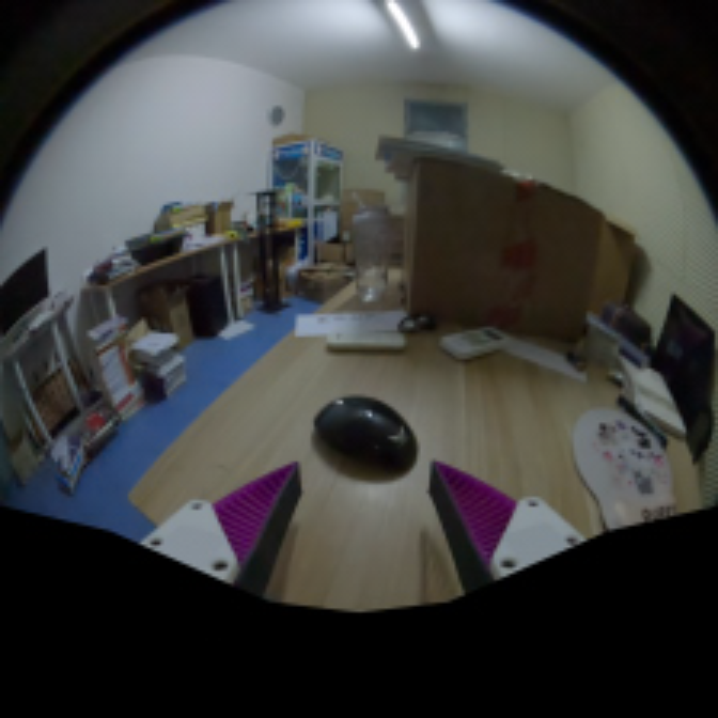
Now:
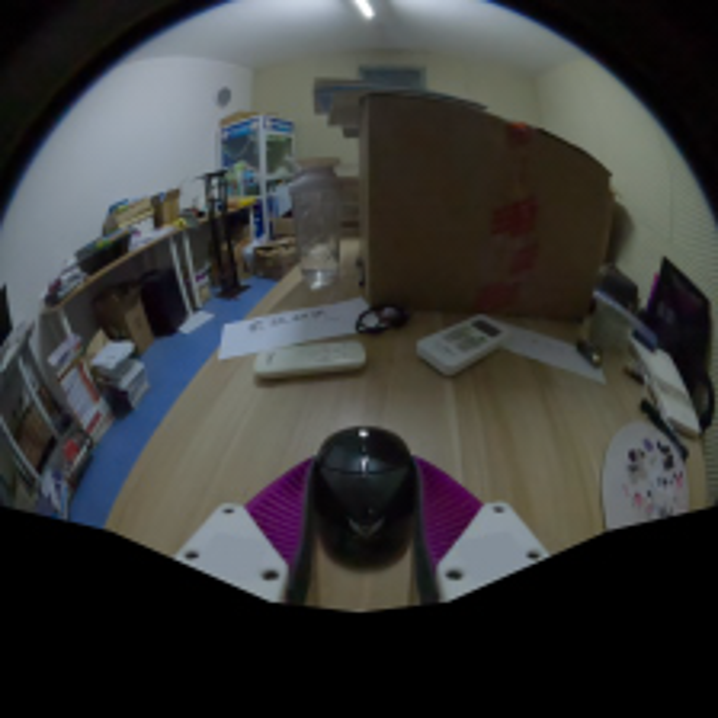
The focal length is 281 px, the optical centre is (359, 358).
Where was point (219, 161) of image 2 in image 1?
[270, 180]
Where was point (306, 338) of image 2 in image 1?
[361, 330]
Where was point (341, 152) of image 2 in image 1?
[386, 187]
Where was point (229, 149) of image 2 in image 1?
[280, 169]
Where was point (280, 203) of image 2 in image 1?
[325, 229]
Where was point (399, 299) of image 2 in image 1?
[430, 311]
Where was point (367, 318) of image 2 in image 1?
[406, 322]
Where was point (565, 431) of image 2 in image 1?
[544, 402]
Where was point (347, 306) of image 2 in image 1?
[392, 313]
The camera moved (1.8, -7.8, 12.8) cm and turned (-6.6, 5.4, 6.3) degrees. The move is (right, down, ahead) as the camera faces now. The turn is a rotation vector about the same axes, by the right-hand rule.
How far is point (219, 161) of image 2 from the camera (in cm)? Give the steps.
Match in image 1: (270, 180)
Lens distortion: too large to triangulate
Depth by eye ≈ 240.3 cm
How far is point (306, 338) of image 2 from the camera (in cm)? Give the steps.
Match in image 1: (361, 330)
Lens distortion: small
With the camera's turn undone = (361, 330) rotated by (6.6, -5.4, -6.3) degrees = (329, 298)
Shift in y = 298 − 338 = -40 px
Pixels from centre = 298 − 358 = -60 px
Depth = (focal length × move down − pixels from centre × move ahead) / shift = (281 × (-7.8) − (-60) × 12.8) / (-40) = (-2191.8 − (-768)) / (-40) = -1423.8 / (-40) = 35.6 cm
